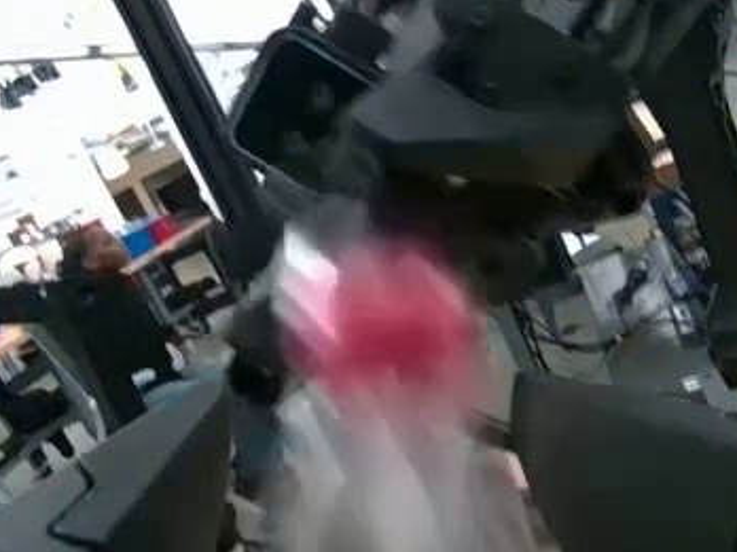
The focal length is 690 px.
[request] How much extra distance from the camera does the spot at pixel (87, 292) have compared with the block at (371, 322)? Roughly is fine. Answer in a sentence.
[reply] Compared with the block at (371, 322), the spot at pixel (87, 292) is farther from the lens by 0.58 meters.
[request] Measure the spot at pixel (248, 111) to the block at (371, 322), straight line. Roughly is fine. Answer in a sentence.
[reply] The spot at pixel (248, 111) and the block at (371, 322) are 0.13 meters apart.
[request] What's the depth of the spot at pixel (532, 157) in this frame? Roughly is fine. Answer in a sentence.
[reply] From the lens, the spot at pixel (532, 157) is about 0.16 meters away.
